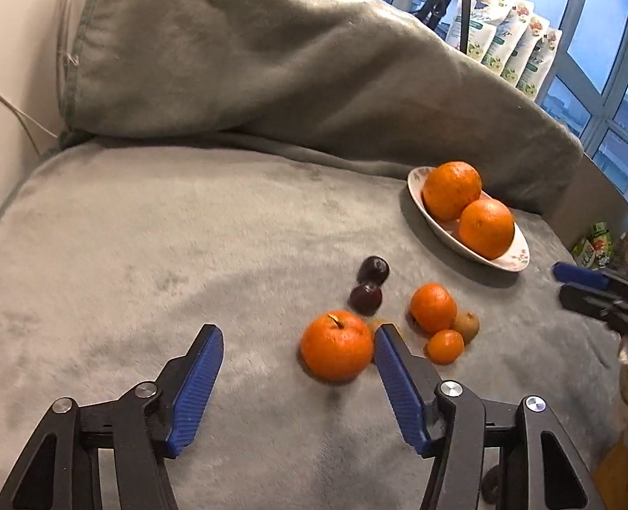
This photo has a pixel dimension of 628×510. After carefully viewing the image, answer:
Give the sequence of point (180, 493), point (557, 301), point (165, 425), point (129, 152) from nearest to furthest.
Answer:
1. point (165, 425)
2. point (180, 493)
3. point (129, 152)
4. point (557, 301)

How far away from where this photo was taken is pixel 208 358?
9.9cm

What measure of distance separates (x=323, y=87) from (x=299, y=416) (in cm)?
29.6

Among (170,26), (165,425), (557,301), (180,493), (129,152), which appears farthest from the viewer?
(557,301)

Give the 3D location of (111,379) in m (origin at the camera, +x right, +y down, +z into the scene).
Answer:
(-0.105, 0.066, 0.123)

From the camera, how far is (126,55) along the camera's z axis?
203 millimetres

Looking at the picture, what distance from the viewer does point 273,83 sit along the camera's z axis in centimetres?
26.2

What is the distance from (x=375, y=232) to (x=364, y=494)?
8.76 inches

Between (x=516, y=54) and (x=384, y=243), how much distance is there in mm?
579

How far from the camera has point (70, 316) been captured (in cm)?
13.6

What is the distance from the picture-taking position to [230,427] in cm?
13.0

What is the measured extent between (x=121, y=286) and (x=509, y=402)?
0.966 feet

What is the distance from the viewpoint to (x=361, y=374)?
175 millimetres

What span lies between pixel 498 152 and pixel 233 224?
0.418m

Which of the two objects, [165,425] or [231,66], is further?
[231,66]

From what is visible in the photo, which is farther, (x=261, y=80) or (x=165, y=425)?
(x=261, y=80)

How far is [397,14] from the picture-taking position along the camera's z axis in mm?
261

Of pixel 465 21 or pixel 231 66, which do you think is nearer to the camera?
pixel 231 66

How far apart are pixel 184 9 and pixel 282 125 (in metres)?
0.174

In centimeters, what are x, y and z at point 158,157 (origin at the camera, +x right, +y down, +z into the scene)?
(-15.5, -9.8, 26.6)

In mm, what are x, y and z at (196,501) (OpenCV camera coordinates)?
(-52, 114, 97)

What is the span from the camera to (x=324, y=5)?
0.224m

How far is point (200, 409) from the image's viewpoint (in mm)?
84
